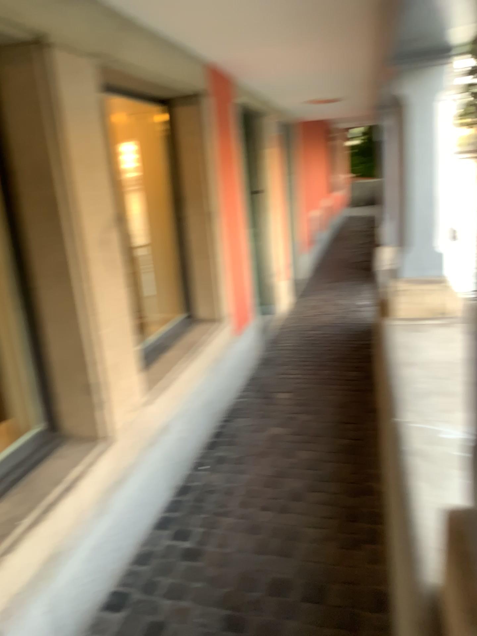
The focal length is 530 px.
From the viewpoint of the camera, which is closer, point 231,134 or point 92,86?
point 92,86

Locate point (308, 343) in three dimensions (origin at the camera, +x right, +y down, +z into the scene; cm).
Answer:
(58, 23, 445)

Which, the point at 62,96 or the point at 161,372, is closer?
the point at 62,96

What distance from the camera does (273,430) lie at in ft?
9.84

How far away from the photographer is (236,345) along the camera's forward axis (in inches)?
140

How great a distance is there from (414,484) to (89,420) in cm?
123

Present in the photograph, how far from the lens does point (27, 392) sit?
2049mm

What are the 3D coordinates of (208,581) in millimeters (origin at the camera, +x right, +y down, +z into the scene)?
(-112, 968, 1918)

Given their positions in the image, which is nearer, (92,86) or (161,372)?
(92,86)

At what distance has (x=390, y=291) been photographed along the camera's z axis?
2.50m

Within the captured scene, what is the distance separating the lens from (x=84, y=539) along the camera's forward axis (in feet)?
5.80

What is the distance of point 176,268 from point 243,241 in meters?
0.57

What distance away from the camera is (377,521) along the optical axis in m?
2.18

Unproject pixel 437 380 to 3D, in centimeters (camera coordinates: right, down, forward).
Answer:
(66, 21, 176)

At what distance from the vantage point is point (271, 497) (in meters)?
2.39

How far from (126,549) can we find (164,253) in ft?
6.39

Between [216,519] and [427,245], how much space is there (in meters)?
1.53

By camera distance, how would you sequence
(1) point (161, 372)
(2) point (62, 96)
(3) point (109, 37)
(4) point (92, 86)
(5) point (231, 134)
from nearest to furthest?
1. (2) point (62, 96)
2. (4) point (92, 86)
3. (3) point (109, 37)
4. (1) point (161, 372)
5. (5) point (231, 134)

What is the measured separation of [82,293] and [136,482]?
804 mm

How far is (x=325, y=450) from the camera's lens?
9.00 ft

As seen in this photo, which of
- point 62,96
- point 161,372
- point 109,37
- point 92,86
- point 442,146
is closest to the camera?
point 62,96

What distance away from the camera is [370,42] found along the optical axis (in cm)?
291

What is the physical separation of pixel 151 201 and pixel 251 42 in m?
1.17
